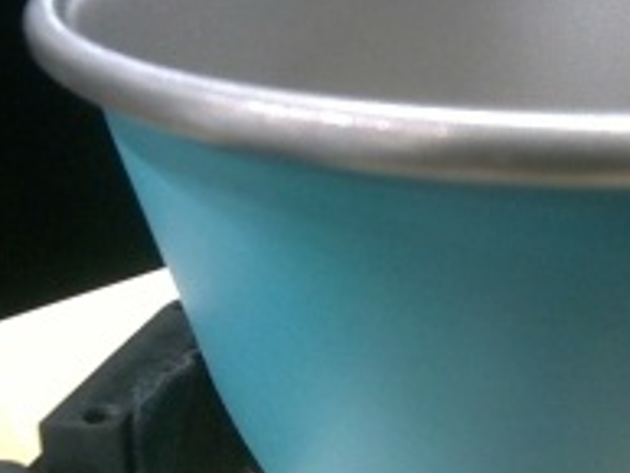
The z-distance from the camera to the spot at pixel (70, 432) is 0.067 meters.
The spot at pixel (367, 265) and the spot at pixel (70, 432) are 0.038 meters apart.
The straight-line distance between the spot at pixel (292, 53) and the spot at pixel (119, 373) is 0.047 meters.
